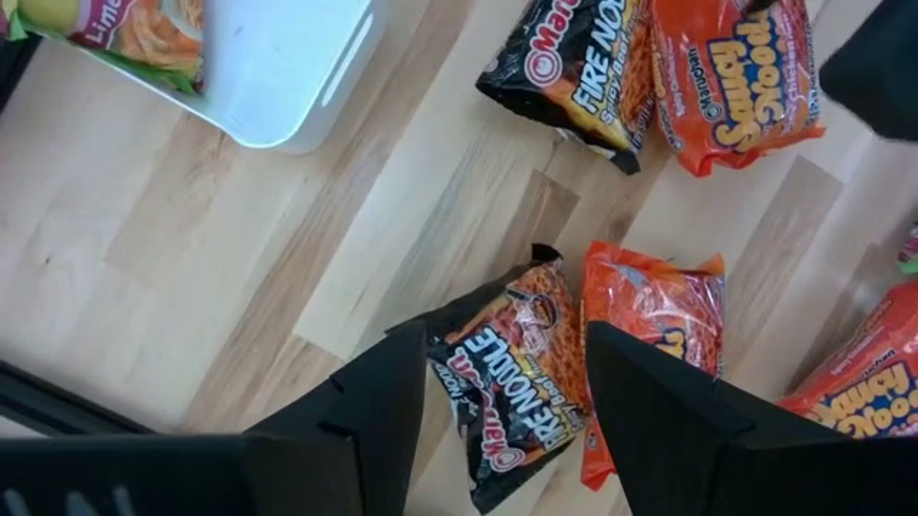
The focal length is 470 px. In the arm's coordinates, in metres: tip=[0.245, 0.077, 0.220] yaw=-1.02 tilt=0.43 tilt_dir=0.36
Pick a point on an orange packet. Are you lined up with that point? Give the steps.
Orange packet: at (657, 300)
Spot straight below the gripper: (456, 316)
Offset right in the image ≈ 0.127 m
Offset up in the image ≈ 0.009 m
Image right, in the arm's axes = (cos(yaw), sin(yaw)) = (cos(-1.02), sin(-1.02)) = (0.523, -0.852)
Image up, in the arm's axes = (-sin(yaw), cos(yaw)) = (0.852, 0.523)
Move = offset right × image right + offset up × image up = 0.127 × (0.523, -0.852) + 0.009 × (0.852, 0.523) = (0.074, -0.103) m
Goal = tip + move = (0.245, 0.077) + (0.074, -0.103) = (0.319, -0.026) m
Distance to move = √(0.074² + (-0.103)²) = 0.127 m
Lined up (within 0.02 m)? 0.127 ≥ 0.02, so no
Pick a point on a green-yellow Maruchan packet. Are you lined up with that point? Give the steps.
Green-yellow Maruchan packet: at (141, 33)
Spot straight below the gripper: (456, 316)
Offset right in the image ≈ -0.175 m
Offset up in the image ≈ 0.158 m
Image right, in the arm's axes = (cos(yaw), sin(yaw)) = (cos(-1.02), sin(-1.02)) = (0.523, -0.852)
Image up, in the arm's axes = (-sin(yaw), cos(yaw)) = (0.852, 0.523)
Move = offset right × image right + offset up × image up = -0.175 × (0.523, -0.852) + 0.158 × (0.852, 0.523) = (0.043, 0.232) m
Goal = tip + move = (0.245, 0.077) + (0.043, 0.232) = (0.288, 0.309) m
Distance to move = √(0.043² + 0.232²) = 0.236 m
Lined up (within 0.02 m)? 0.236 ≥ 0.02, so no
